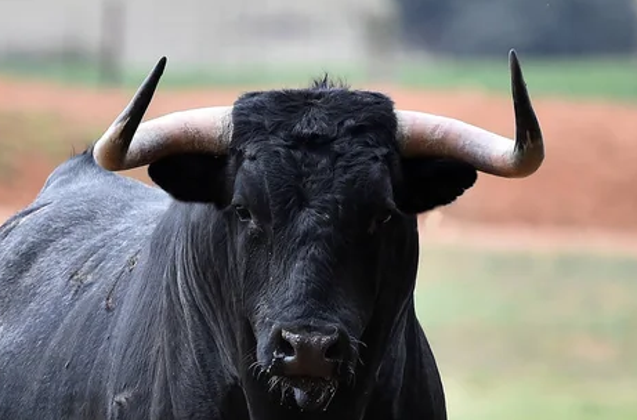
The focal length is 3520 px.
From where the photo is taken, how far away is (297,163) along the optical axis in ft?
39.9

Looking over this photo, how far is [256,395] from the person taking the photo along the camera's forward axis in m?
12.7

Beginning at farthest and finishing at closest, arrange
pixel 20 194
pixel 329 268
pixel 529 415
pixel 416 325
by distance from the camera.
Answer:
pixel 20 194 > pixel 529 415 > pixel 416 325 > pixel 329 268

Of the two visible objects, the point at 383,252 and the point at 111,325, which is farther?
the point at 111,325

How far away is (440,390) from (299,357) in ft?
10.5

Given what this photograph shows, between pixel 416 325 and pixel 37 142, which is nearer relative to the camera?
pixel 416 325

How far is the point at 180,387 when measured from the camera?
13.3 m

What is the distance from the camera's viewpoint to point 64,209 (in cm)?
1812

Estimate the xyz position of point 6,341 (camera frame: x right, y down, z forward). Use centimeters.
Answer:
(-148, 63, 1673)

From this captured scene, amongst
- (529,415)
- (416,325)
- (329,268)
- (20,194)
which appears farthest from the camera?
(20,194)

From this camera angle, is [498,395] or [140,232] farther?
[498,395]

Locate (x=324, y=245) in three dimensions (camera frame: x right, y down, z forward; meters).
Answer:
(0.02, 0.12, 11.87)

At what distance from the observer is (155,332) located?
14014mm

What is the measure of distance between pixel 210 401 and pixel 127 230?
3521 mm

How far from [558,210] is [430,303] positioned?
23.5 metres

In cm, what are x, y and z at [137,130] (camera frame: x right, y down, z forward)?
(-65, -29, 1269)

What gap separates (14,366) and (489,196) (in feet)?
206

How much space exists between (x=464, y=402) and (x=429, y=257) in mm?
19154

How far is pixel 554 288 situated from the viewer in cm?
5857

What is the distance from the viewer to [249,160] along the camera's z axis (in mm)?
12391

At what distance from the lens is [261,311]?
39.3ft

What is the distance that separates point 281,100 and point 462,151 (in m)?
0.68

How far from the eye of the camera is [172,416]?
1336 cm
